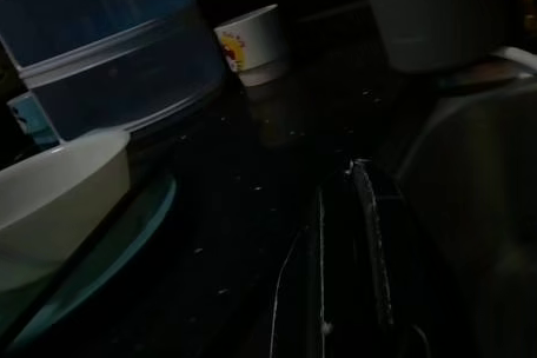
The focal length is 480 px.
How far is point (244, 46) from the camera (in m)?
0.57
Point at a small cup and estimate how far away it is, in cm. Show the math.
Position in the image: (254, 45)
Endpoints: (244, 15), (270, 80)
Span in the image = √((270 - 244)² + (80 - 15)²) = 70 px
Real span ≈ 8.3 cm
Distance from the camera = focal length · real span / span in the image = 480 · 8.3 / 70 = 56.9 cm
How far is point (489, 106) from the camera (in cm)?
39.9
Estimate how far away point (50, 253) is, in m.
0.26
